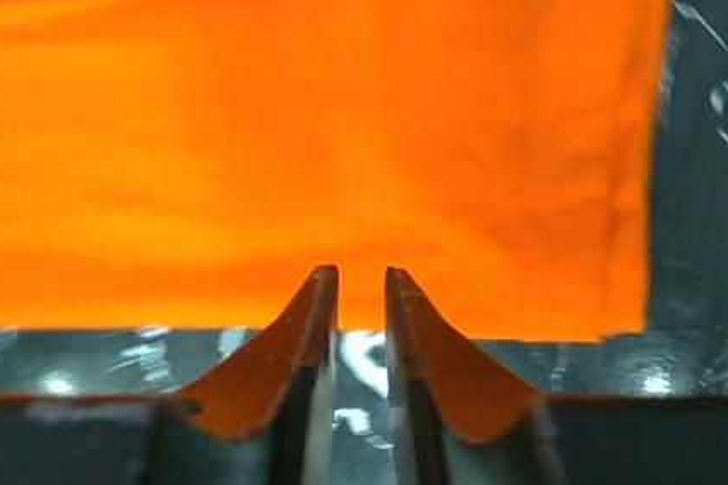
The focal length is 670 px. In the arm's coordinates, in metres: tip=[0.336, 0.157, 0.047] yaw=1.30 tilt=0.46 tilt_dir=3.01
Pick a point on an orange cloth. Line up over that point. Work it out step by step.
Orange cloth: at (172, 43)
Going straight down, the gripper lands at: (370, 208)
Gap right in the picture ≈ -0.049 m
Gap up in the picture ≈ 0.046 m
Picture right, in the arm's axes = (cos(yaw), sin(yaw)) = (cos(1.30), sin(1.30)) = (0.267, 0.964)
Picture up, in the arm's axes = (-sin(yaw), cos(yaw)) = (-0.964, 0.267)
Move = gap right × picture right + gap up × picture up = -0.049 × (0.267, 0.964) + 0.046 × (-0.964, 0.267) = (-0.057, -0.035) m
New position = tip + move = (0.336, 0.157) + (-0.057, -0.035) = (0.279, 0.122) m
Distance to move = √((-0.057)² + (-0.035)²) = 0.067 m
Lined up before moving (within 0.02 m)? 0.067 ≥ 0.02, so no
